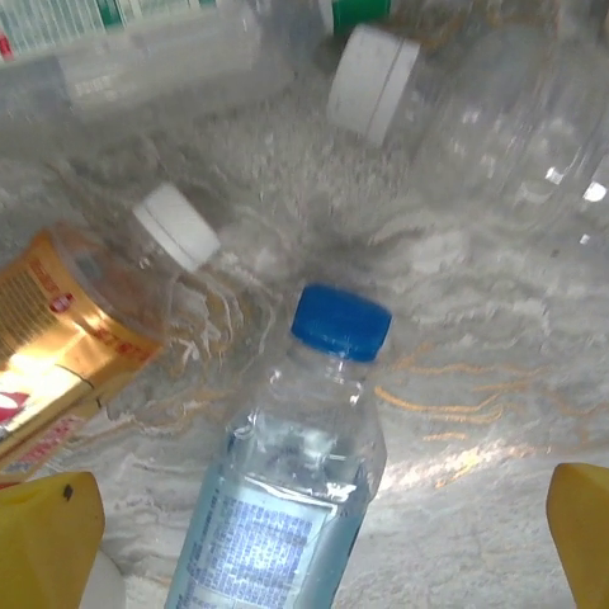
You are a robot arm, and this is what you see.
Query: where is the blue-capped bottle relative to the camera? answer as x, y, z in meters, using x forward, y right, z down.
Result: (0.154, -0.009, 0.055)
